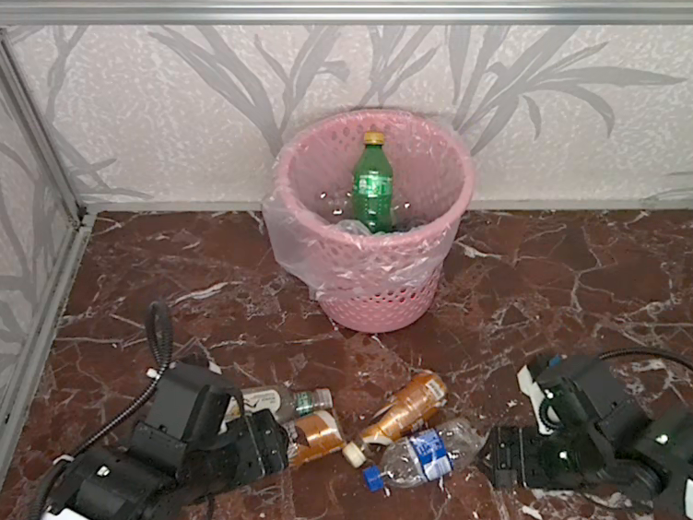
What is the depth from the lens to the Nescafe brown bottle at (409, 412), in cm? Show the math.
Real size ≈ 12.5 cm
Opposite edges: (375, 443), (443, 380)
Apparent size = √((443 - 375)² + (443 - 380)²) = 93 px
Focal length ≈ 680 px
Distance = focal length × real size / apparent size = 680 × 12.5 / 93 = 91.4 cm
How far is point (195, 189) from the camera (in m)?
1.262
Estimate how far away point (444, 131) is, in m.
0.987
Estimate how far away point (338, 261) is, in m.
0.891
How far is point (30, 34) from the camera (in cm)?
101.7
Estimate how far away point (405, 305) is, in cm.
100.6
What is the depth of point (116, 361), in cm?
104.0
